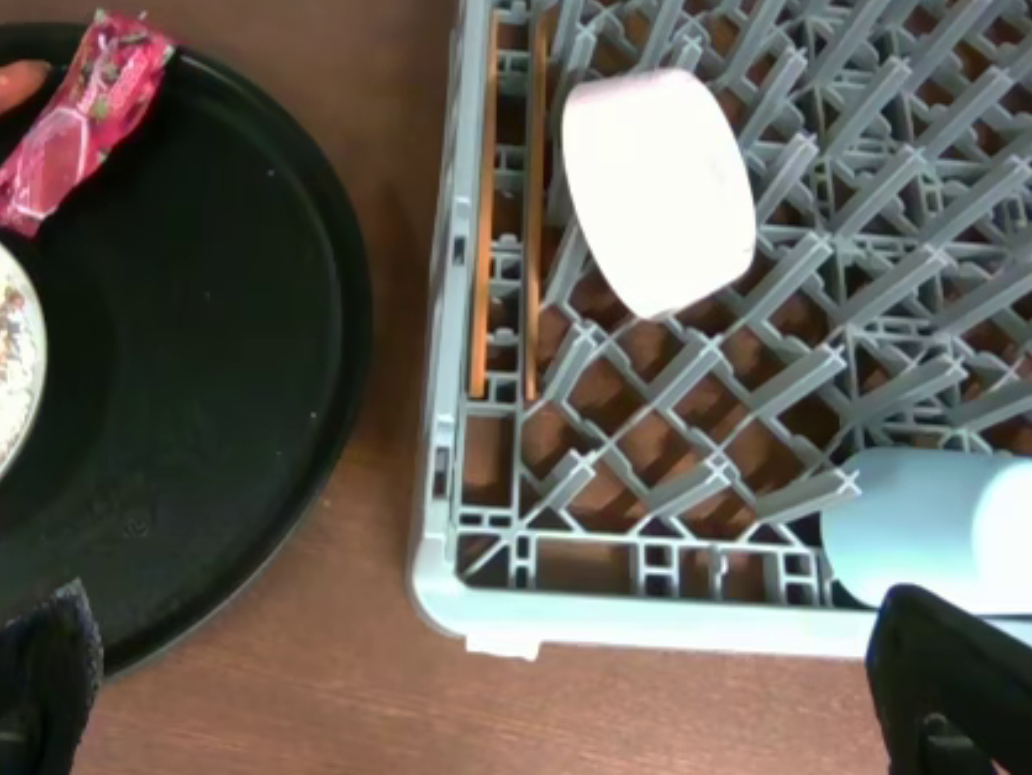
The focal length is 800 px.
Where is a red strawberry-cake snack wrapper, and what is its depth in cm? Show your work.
Pixel: (97, 107)
Endpoints: (12, 231), (146, 26)
Span in pixels = sqrt((146 - 12)**2 + (231 - 26)**2) = 245 px
Actual span ~ 13.6 cm
Depth = focal length * actual span / span in pixels = 800 * 13.6 / 245 = 44.4 cm
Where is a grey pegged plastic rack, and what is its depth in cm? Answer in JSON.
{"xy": [969, 196], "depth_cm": 42.6}
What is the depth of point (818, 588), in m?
0.369
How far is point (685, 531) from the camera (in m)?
0.376
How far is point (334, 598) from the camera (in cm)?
37.2
